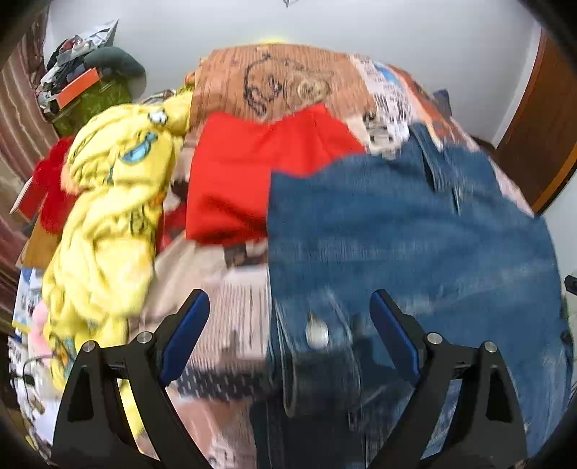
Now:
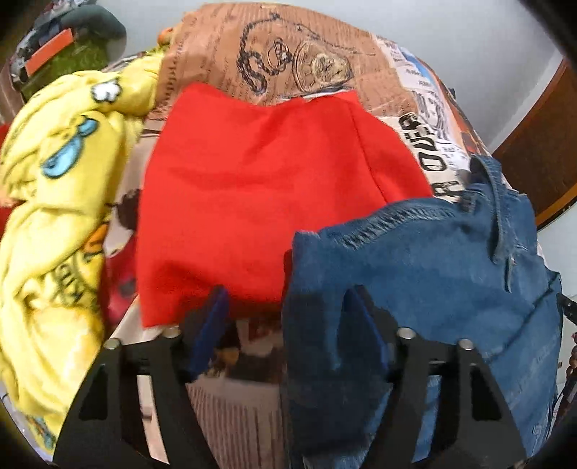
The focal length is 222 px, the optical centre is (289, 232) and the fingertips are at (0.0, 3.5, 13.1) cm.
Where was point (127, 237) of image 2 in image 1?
[178, 202]
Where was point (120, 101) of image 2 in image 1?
[168, 124]
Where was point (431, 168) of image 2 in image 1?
[381, 144]
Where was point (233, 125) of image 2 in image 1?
[243, 138]
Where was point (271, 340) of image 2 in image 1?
[265, 245]
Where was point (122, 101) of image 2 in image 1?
[168, 124]
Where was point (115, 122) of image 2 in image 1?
[167, 136]
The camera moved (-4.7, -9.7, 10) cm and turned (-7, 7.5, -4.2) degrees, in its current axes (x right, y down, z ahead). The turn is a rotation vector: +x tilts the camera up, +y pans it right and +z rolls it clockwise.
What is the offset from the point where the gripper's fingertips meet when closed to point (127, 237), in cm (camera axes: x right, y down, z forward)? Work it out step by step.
In image 1: (178, 202)
Lens distortion: too large to triangulate
Depth by eye ≈ 16.8 cm
Right of the camera ≈ -15.2 cm
Down from the camera ≈ 0.4 cm
Offset = (right, down, depth) − fingertips = (-15.2, 0.4, 16.8) − (0.0, 3.5, 13.1) = (-15.2, -3.1, 3.7) cm
Between the fingers? no
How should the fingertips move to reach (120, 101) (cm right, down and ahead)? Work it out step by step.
In image 1: (168, 124)
Lens distortion: too large to triangulate
Depth by eye ≈ 16.1 cm
Right of the camera ≈ -18.9 cm
Down from the camera ≈ -14.7 cm
Offset = (right, down, depth) − fingertips = (-18.9, -14.7, 16.1) − (0.0, 3.5, 13.1) = (-18.9, -18.2, 3.0) cm
Between the fingers? no
